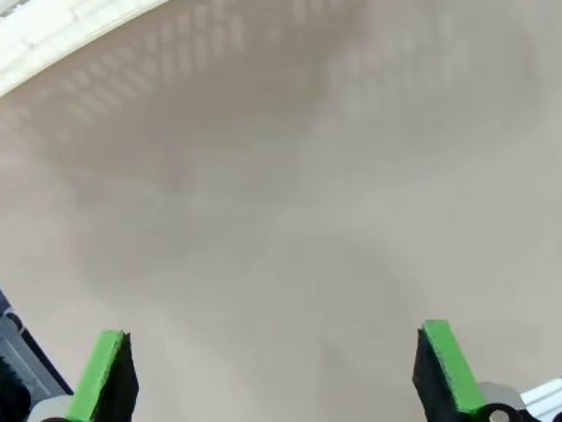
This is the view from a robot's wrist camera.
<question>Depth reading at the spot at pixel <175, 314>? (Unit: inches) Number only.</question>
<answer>13.8</answer>
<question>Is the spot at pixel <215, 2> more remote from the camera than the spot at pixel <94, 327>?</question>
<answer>No.</answer>
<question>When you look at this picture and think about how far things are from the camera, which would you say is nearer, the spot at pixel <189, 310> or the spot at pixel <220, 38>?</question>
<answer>spot at pixel <220, 38></answer>
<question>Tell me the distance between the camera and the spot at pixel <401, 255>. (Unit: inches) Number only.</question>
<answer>12.7</answer>
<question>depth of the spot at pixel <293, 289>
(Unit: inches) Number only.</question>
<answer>13.3</answer>
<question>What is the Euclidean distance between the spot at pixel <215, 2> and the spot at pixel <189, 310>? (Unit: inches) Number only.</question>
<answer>8.1</answer>
